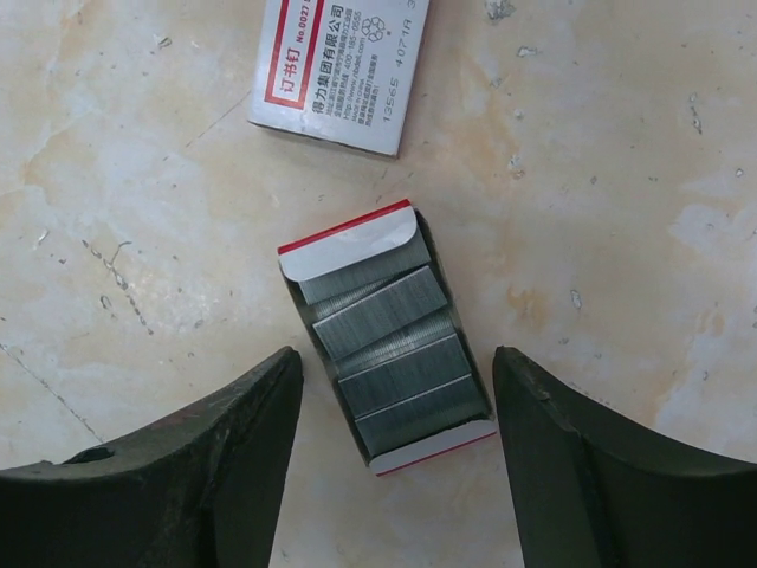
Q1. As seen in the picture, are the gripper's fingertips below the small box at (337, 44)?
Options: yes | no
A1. yes

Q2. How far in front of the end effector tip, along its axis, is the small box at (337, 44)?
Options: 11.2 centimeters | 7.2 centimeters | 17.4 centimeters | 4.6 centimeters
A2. 4.6 centimeters

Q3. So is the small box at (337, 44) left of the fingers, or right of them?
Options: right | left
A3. left

